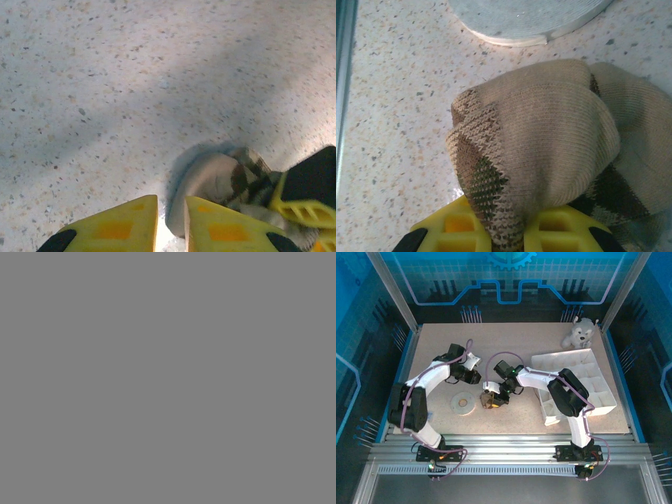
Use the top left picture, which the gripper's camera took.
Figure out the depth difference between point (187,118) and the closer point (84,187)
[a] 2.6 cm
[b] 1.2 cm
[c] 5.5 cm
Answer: a
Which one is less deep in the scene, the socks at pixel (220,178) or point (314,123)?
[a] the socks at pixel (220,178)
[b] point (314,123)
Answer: a
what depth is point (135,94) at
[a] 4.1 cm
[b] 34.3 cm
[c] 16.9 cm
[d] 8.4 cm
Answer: c
